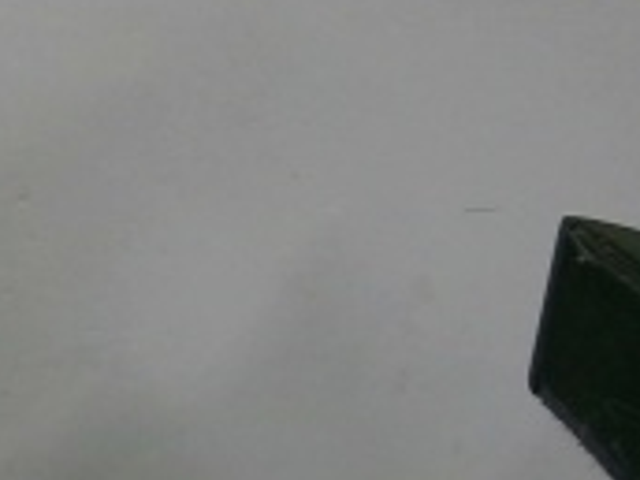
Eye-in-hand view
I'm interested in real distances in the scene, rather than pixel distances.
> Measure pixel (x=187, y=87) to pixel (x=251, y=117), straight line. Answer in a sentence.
Taking depth into account, pixel (x=187, y=87) and pixel (x=251, y=117) are 1.6 cm apart.
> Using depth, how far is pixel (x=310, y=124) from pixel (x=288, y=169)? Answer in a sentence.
Taking depth into account, pixel (x=310, y=124) and pixel (x=288, y=169) are 1.4 cm apart.
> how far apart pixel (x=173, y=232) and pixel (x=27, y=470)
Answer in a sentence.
Pixel (x=27, y=470) lies at a distance from pixel (x=173, y=232) of about 5.5 cm.
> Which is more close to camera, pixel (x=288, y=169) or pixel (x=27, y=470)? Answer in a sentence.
Between pixel (x=288, y=169) and pixel (x=27, y=470), the one that comes first in depth is pixel (x=27, y=470).
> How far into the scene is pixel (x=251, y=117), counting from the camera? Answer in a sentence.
The distance from the camera to pixel (x=251, y=117) is 18.1 cm.
